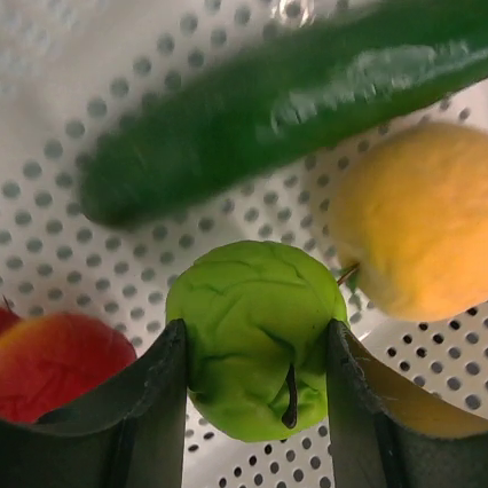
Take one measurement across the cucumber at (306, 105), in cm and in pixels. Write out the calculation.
Actual span: about 3.9 cm
Edge pixels: (278, 38), (323, 146)
Apparent span = sqrt((323 - 278)^2 + (146 - 38)^2) = 117 px
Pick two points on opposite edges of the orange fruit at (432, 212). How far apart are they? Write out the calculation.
Actual span: about 7.2 cm
Edge pixels: (394, 134), (477, 304)
Apparent span = sqrt((477 - 394)^2 + (304 - 134)^2) = 189 px
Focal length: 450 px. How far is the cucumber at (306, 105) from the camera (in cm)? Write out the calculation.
Distance from the camera = focal length * actual span / apparent span = 450 * 3.9 / 117 = 15.0 cm
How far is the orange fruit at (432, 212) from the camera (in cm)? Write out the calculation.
Distance from the camera = focal length * actual span / apparent span = 450 * 7.2 / 189 = 17.1 cm
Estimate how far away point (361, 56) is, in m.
0.141
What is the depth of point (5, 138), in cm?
16.6
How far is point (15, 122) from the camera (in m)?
0.164
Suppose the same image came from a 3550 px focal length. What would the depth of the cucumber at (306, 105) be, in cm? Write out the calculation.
Distance from the camera = focal length * actual span / apparent span = 3550 * 3.9 / 117 = 118.3 cm
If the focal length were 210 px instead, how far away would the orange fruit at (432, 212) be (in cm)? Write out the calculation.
Distance from the camera = focal length * actual span / apparent span = 210 * 7.2 / 189 = 8.0 cm
